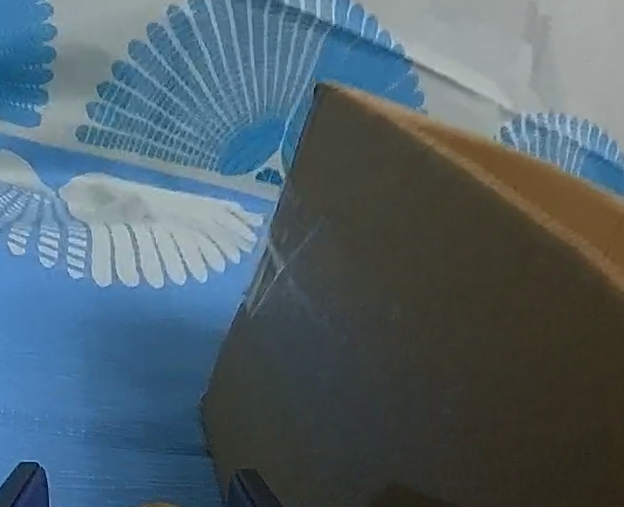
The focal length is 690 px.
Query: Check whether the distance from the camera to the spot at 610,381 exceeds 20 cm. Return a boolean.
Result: False
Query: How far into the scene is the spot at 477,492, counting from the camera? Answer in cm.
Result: 11.1 cm.
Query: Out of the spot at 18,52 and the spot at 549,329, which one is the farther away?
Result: The spot at 18,52.
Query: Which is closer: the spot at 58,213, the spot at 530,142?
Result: The spot at 58,213.
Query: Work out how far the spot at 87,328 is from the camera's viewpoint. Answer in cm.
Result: 28.2 cm.
